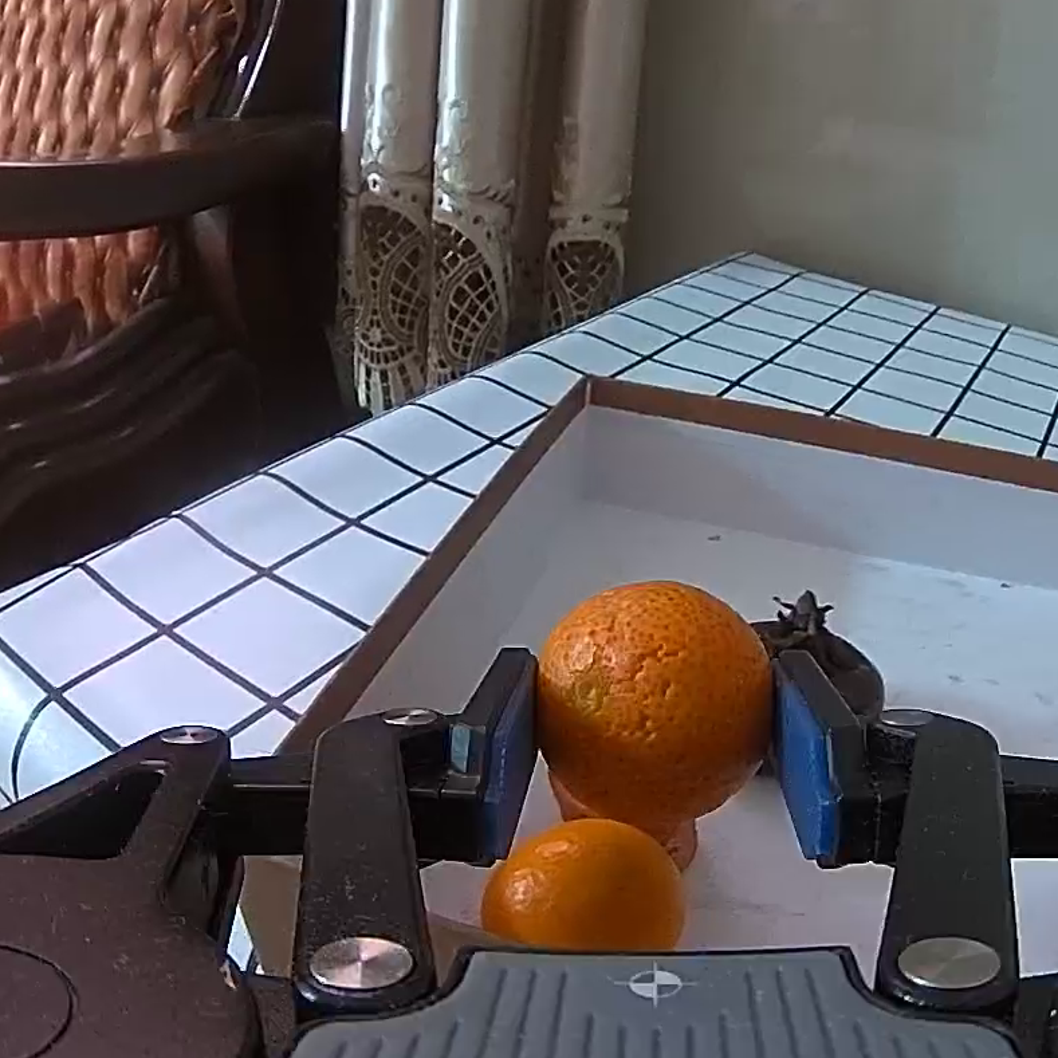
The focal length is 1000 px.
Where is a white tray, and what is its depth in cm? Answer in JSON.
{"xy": [1047, 605], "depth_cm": 29.7}
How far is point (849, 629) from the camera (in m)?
0.280
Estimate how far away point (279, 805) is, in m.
0.091
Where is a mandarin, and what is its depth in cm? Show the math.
Location: (653, 683)
Opposite edges: (642, 826), (664, 583)
Size in pixels = √((664 − 642)² + (826 − 583)²) = 244 px
Actual size ≈ 3.4 cm
Depth = focal length × actual size ÷ size in pixels = 1000 × 3.4 ÷ 244 = 13.9 cm
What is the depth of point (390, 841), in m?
0.077
